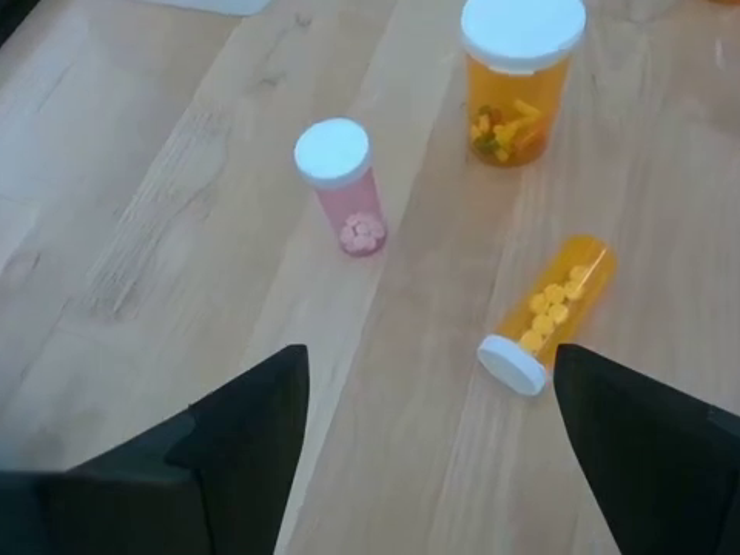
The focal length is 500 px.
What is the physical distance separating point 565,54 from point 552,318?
9.5 cm

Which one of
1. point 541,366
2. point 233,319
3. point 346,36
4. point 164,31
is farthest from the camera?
point 164,31

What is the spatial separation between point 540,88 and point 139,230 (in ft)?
0.641

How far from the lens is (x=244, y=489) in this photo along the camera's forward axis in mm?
73

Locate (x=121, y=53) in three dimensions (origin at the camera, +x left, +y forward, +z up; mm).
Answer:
(153, 313, 139)

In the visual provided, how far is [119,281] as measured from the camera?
0.239m

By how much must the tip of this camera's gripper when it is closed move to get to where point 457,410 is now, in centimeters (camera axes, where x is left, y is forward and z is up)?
(-1.9, 7.8, -3.0)

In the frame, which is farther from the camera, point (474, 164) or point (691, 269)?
point (474, 164)

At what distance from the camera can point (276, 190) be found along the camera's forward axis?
0.247 meters

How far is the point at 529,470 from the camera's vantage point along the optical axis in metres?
0.174

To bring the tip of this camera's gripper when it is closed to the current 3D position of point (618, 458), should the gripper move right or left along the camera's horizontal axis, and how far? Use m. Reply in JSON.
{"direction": "right", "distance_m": 0.027}

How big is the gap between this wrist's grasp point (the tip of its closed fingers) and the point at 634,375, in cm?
4.0

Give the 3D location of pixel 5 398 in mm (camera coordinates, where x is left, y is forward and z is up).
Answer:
(159, 221, -53)

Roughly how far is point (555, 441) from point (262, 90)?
230 mm

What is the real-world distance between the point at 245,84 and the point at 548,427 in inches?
9.30

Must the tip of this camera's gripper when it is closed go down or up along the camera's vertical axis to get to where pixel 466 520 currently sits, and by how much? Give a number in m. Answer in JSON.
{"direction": "down", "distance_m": 0.064}

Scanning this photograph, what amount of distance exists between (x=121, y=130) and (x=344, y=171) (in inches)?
7.06

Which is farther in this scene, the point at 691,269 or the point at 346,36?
the point at 346,36

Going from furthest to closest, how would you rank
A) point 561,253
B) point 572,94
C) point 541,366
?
point 572,94 → point 561,253 → point 541,366

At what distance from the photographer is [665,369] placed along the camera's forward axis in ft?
0.594

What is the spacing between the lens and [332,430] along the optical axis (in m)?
0.192

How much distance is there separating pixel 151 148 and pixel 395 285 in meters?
0.159

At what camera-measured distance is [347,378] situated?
20.0cm

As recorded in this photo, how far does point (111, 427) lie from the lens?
207 mm

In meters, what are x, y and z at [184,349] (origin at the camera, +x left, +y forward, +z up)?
(0.080, 0.218, -0.031)

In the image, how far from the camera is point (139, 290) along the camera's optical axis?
0.770ft

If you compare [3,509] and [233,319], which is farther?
[233,319]
